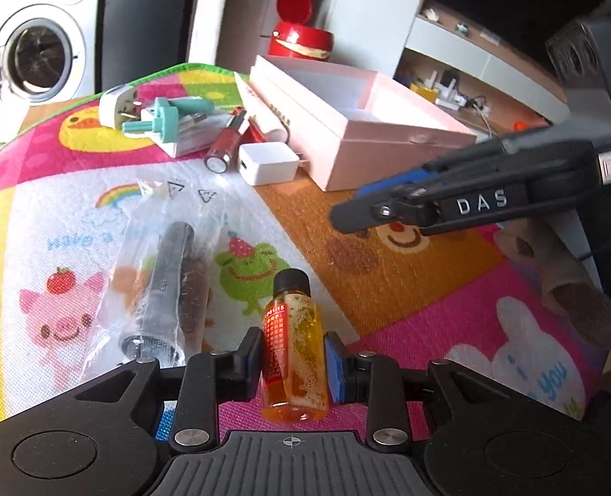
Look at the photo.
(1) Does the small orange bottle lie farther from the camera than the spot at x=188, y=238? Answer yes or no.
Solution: no
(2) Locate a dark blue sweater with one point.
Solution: dark blue sweater not found
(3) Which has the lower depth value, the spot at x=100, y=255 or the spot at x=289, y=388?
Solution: spot at x=289, y=388
